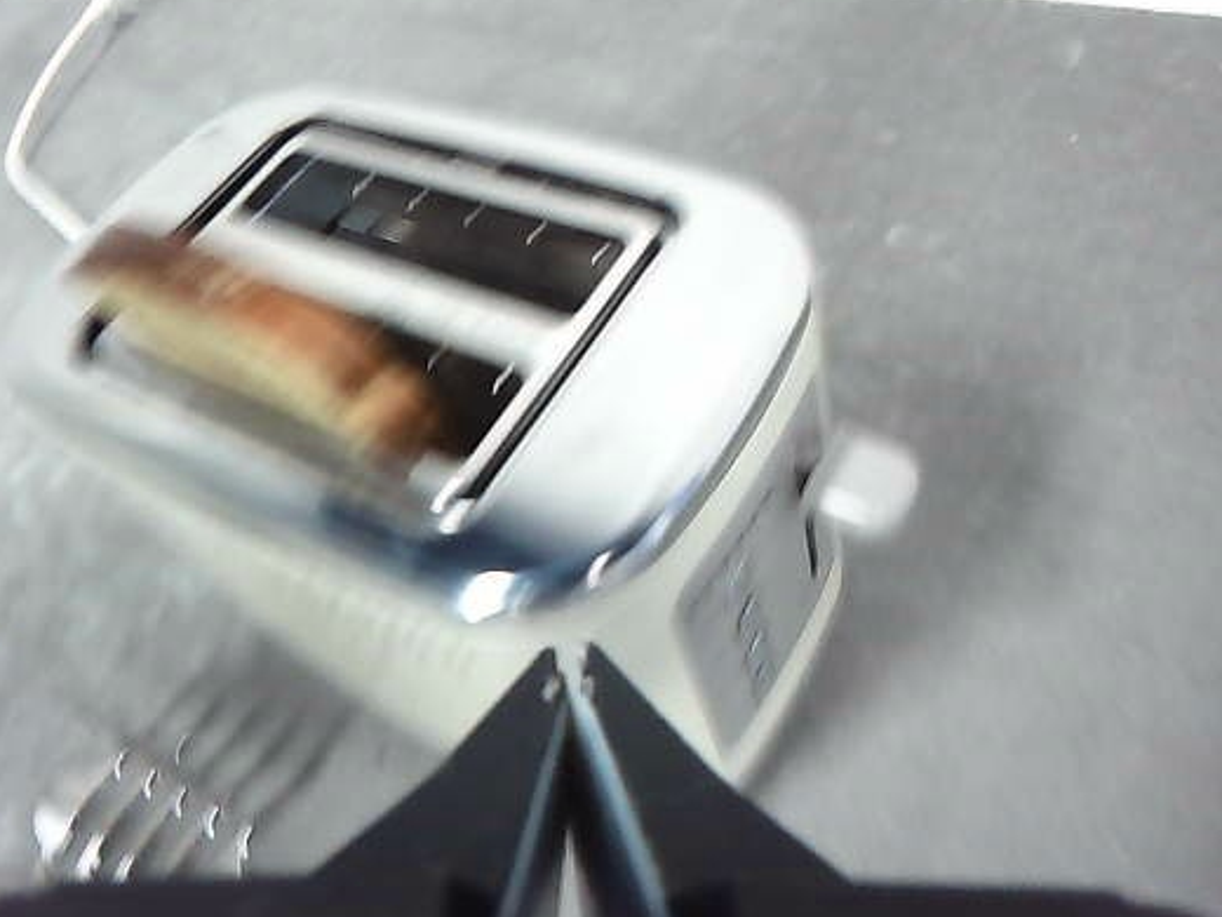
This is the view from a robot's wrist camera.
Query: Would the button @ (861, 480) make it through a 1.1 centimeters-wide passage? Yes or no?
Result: no
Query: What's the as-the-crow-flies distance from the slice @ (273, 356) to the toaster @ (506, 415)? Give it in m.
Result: approximately 0.061 meters
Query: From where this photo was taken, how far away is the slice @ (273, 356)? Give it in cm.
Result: approximately 26.9 centimeters
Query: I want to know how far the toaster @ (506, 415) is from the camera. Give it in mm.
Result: approximately 269 millimeters
